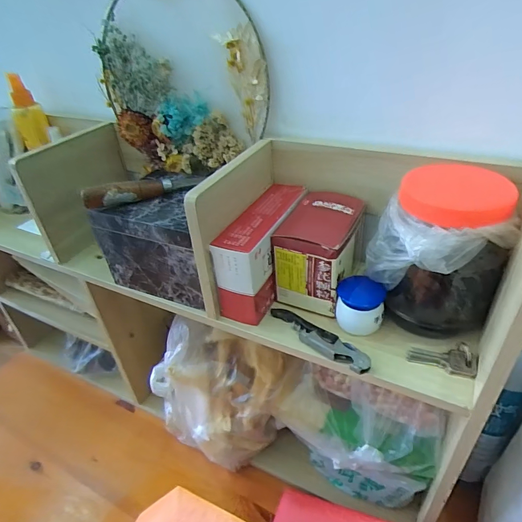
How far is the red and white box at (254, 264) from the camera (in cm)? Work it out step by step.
Edges: (273, 184), (232, 320)
True size across the line of sight ≈ 16.3 cm
Apparent size = sqrt((273 - 232)^2 + (320 - 184)^2) = 142 px
Focal length ≈ 380 px
Distance = focal length * true size / apparent size = 380 * 16.3 / 142 = 43.6 cm
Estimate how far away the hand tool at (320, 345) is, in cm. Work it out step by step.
Edges: (270, 310), (370, 369)
True size across the line of sight ≈ 11.5 cm
Apparent size = sqrt((370 - 270)^2 + (369 - 310)^2) = 116 px
Distance = focal length * true size / apparent size = 380 * 11.5 / 116 = 37.7 cm
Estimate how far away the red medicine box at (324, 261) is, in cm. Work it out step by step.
Edges: (317, 191), (318, 314)
True size across the line of sight ≈ 13.6 cm
Apparent size = sqrt((318 - 317)^2 + (314 - 191)^2) = 123 px
Distance = focal length * true size / apparent size = 380 * 13.6 / 123 = 42.0 cm
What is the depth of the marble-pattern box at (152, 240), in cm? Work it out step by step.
Edges: (192, 185), (192, 308)
True size across the line of sight ≈ 15.0 cm
Apparent size = 308 - 185 = 123 px
Distance = focal length * true size / apparent size = 380 * 15.0 / 123 = 46.3 cm
